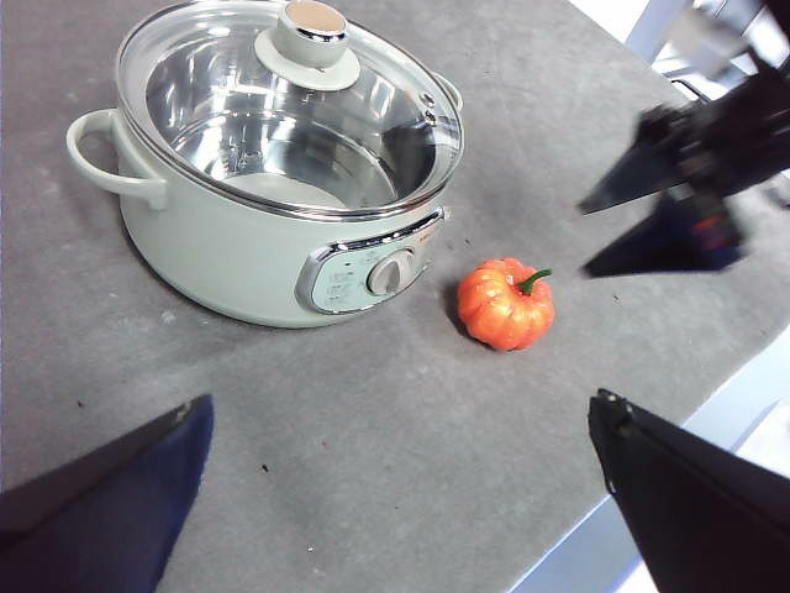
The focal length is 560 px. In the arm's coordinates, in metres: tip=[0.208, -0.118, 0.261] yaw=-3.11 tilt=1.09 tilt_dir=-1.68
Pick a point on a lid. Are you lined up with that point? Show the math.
Lid: pixel (311, 138)
Going straight down, the gripper lands: below the picture
Error right in the picture: about -0.035 m
Error up in the picture: about 0.357 m
Picture right, in the arm's axes = (cos(yaw), sin(yaw)) = (cos(-3.11), sin(-3.11)) = (-1.000, -0.032)
Picture up, in the arm's axes = (-sin(yaw), cos(yaw)) = (0.032, -1.000)
Move = error right * picture right + error up * picture up = -0.035 * (-1.000, -0.032) + 0.357 * (0.032, -1.000) = (0.046, -0.356) m
New position = tip + move = (0.208, -0.118) + (0.046, -0.356) = (0.254, -0.474) m
Distance to move = sqrt(0.046^2 + (-0.356)^2) = 0.359 m
Lined up (within 0.02 m)? 0.359 >= 0.02, so no
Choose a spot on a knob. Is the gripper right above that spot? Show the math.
Knob: pixel (390, 274)
Going straight down, the gripper lands: below the picture
Error right in the picture: about 0.038 m
Error up in the picture: about 0.213 m
Picture right, in the arm's axes = (cos(yaw), sin(yaw)) = (cos(-3.11), sin(-3.11)) = (-1.000, -0.032)
Picture up, in the arm's axes = (-sin(yaw), cos(yaw)) = (0.032, -1.000)
Move = error right * picture right + error up * picture up = 0.038 * (-1.000, -0.032) + 0.213 * (0.032, -1.000) = (-0.031, -0.214) m
New position = tip + move = (0.208, -0.118) + (-0.031, -0.214) = (0.177, -0.332) m
Distance to move = sqrt((-0.031)^2 + (-0.214)^2) = 0.216 m
Lined up (within 0.02 m)? 0.216 >= 0.02, so no
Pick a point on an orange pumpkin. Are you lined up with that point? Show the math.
Orange pumpkin: pixel (506, 308)
Going straight down, the gripper lands: below the picture
Error right in the picture: about 0.144 m
Error up in the picture: about 0.228 m
Picture right, in the arm's axes = (cos(yaw), sin(yaw)) = (cos(-3.11), sin(-3.11)) = (-1.000, -0.032)
Picture up, in the arm's axes = (-sin(yaw), cos(yaw)) = (0.032, -1.000)
Move = error right * picture right + error up * picture up = 0.144 * (-1.000, -0.032) + 0.228 * (0.032, -1.000) = (-0.137, -0.233) m
New position = tip + move = (0.208, -0.118) + (-0.137, -0.233) = (0.071, -0.351) m
Distance to move = sqrt((-0.137)^2 + (-0.233)^2) = 0.270 m
Lined up (within 0.02 m)? 0.270 >= 0.02, so no
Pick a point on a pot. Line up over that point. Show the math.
Pot: pixel (289, 147)
Going straight down, the gripper lands: below the picture
Error right in the picture: about -0.053 m
Error up in the picture: about 0.359 m
Picture right, in the arm's axes = (cos(yaw), sin(yaw)) = (cos(-3.11), sin(-3.11)) = (-1.000, -0.032)
Picture up, in the arm's axes = (-sin(yaw), cos(yaw)) = (0.032, -1.000)
Move = error right * picture right + error up * picture up = -0.053 * (-1.000, -0.032) + 0.359 * (0.032, -1.000) = (0.064, -0.357) m
New position = tip + move = (0.208, -0.118) + (0.064, -0.357) = (0.272, -0.475) m
Distance to move = sqrt(0.064^2 + (-0.357)^2) = 0.363 m
Lined up before moving (within 0.02 m)? 0.363 >= 0.02, so no
